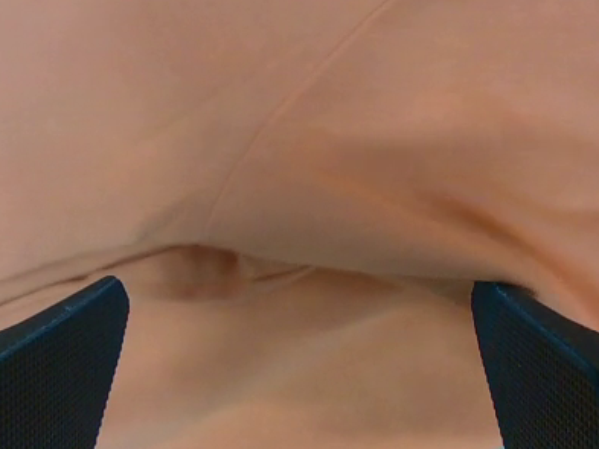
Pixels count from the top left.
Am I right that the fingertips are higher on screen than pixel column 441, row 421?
yes
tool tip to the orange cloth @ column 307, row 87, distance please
about 5 cm
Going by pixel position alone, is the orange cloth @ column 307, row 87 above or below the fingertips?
above
